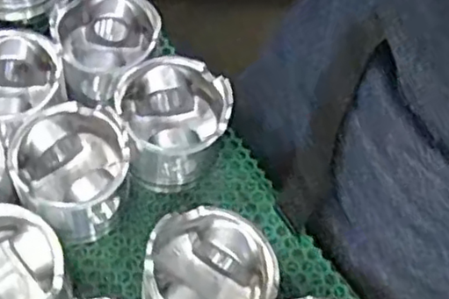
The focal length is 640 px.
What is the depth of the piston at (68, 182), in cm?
52.0
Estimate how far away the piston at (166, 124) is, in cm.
54.6
